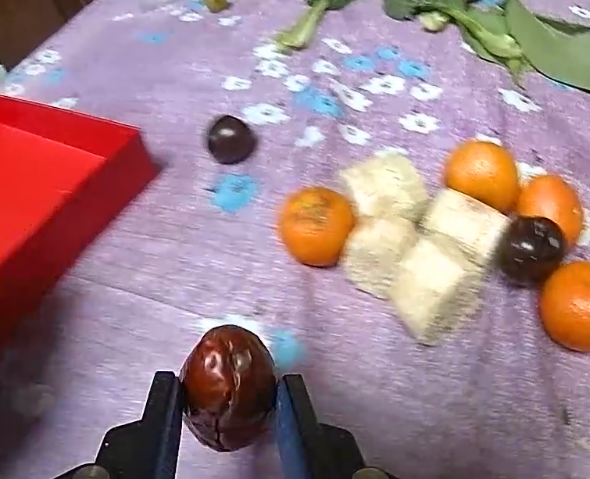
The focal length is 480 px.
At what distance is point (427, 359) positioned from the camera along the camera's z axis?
0.171 m

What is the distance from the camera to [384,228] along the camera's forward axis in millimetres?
178

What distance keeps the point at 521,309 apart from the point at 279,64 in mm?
243

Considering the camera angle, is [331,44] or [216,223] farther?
[331,44]

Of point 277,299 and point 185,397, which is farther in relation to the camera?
point 277,299

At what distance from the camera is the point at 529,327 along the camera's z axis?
0.170 m

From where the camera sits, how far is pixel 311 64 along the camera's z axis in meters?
0.321

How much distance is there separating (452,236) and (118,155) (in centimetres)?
16.8

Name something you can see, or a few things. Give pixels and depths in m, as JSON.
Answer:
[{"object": "reddish-brown date", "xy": [228, 397], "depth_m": 0.107}, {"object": "dark plum", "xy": [531, 251], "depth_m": 0.162}, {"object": "tray", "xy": [43, 130], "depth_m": 0.303}]

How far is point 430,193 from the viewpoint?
226 mm

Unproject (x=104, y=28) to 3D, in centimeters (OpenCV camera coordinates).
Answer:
(-20.4, -23.9, 46.8)

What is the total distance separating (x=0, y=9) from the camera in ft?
4.260

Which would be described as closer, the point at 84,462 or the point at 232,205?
the point at 84,462

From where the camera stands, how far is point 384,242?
0.175 m

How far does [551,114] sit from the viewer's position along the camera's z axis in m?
0.254

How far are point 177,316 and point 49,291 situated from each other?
0.076 metres

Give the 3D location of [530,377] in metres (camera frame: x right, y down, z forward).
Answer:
(0.089, 0.049, 0.158)

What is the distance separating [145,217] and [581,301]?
0.208 m
